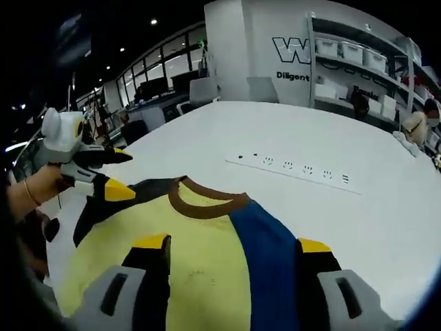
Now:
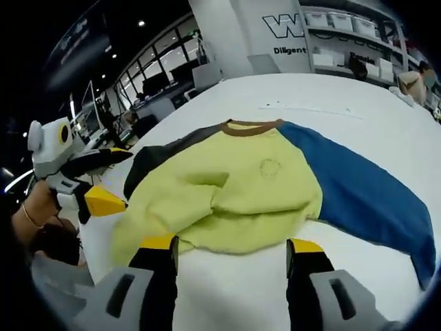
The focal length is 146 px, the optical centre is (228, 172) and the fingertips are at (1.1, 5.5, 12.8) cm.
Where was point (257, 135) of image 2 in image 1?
[204, 220]
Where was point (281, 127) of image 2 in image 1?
[236, 215]
